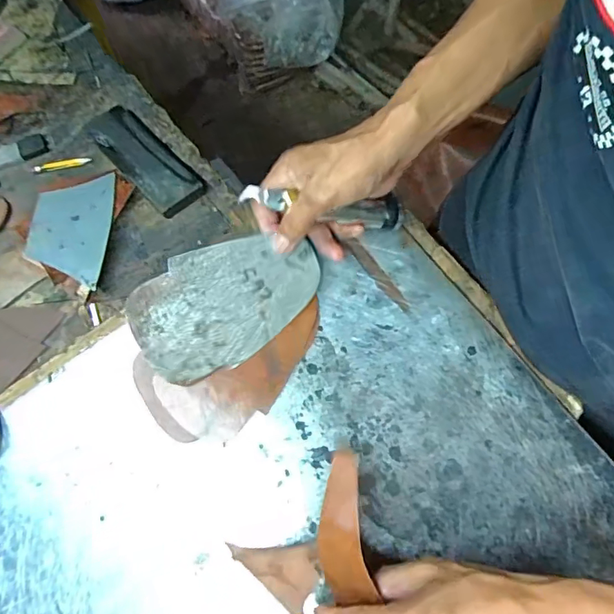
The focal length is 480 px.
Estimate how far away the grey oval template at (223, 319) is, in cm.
40.1
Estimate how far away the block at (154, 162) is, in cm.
51.2
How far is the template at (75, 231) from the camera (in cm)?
47.0
